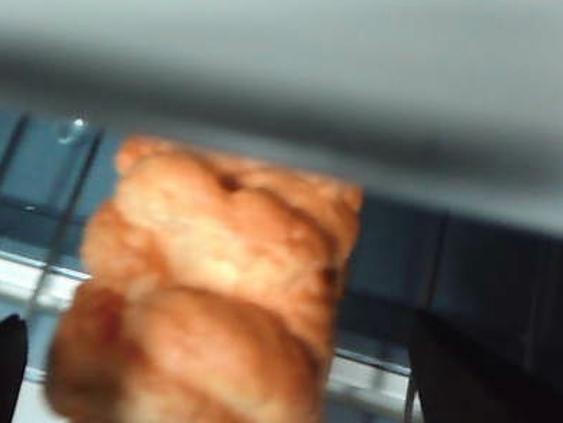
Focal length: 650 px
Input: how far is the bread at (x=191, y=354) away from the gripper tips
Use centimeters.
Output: Something like 1.6cm.
